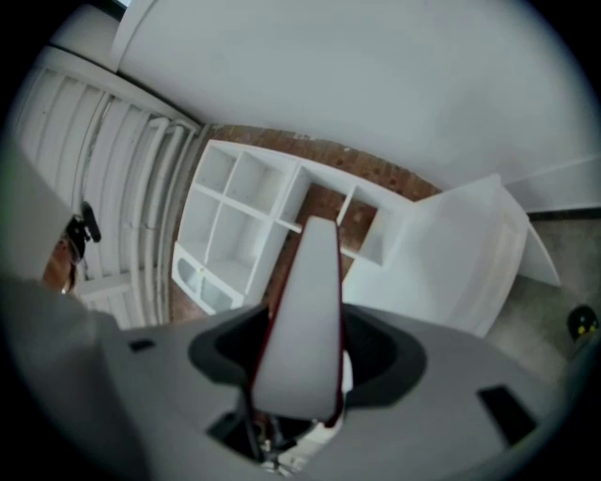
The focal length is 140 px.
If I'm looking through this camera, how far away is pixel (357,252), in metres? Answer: Around 0.813 metres.
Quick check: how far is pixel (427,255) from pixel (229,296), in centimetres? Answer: About 84.7 centimetres, straight-line.
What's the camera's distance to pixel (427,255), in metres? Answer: Depth: 0.294 metres.
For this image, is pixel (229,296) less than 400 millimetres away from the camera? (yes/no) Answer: No.
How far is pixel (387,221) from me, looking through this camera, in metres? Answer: The camera is 0.676 metres from pixel (387,221).
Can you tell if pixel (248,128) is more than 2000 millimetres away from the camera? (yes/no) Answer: No.
